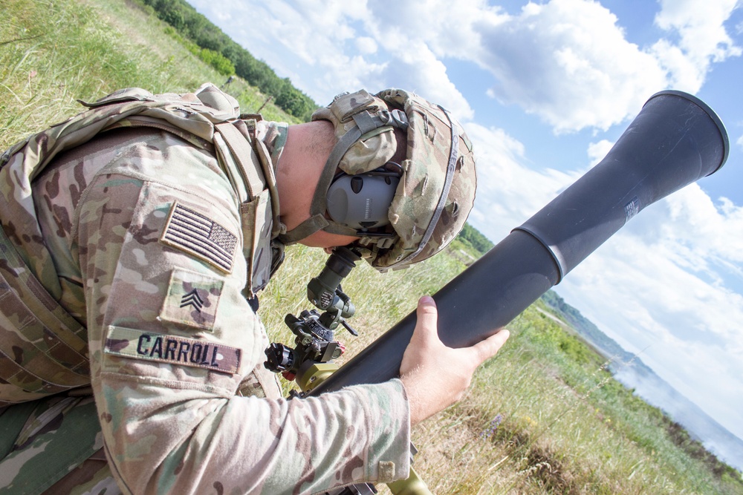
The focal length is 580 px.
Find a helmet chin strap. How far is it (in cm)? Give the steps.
Location: (331, 172)
Endpoints: (292, 243), (380, 111)
Apparent span = sqrt((380 - 292)^2 + (243 - 111)^2) = 159 px
Real span: about 22.1 cm
Depth = focal length * real span / apparent span = 580 * 22.1 / 159 = 80.6 cm
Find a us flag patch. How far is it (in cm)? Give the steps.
Location: (200, 237)
Endpoints: (168, 217), (234, 257)
Apparent span = sqrt((234 - 168)^2 + (257 - 217)^2) = 77 px
Real span: about 7.7 cm
Depth = focal length * real span / apparent span = 580 * 7.7 / 77 = 58.0 cm
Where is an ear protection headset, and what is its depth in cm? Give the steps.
Location: (363, 197)
Endpoints: (331, 217), (401, 173)
Apparent span = sqrt((401 - 331)^2 + (217 - 173)^2) = 83 px
Real span: about 11.5 cm
Depth = focal length * real span / apparent span = 580 * 11.5 / 83 = 80.4 cm
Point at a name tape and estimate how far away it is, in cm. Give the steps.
Location: (172, 349)
Endpoints: (106, 338), (238, 361)
Apparent span = sqrt((238 - 106)^2 + (361 - 338)^2) = 134 px
Real span: about 12.5 cm
Depth = focal length * real span / apparent span = 580 * 12.5 / 134 = 54.1 cm
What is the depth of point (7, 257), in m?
0.617
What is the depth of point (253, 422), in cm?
57.3
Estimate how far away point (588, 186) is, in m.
0.797
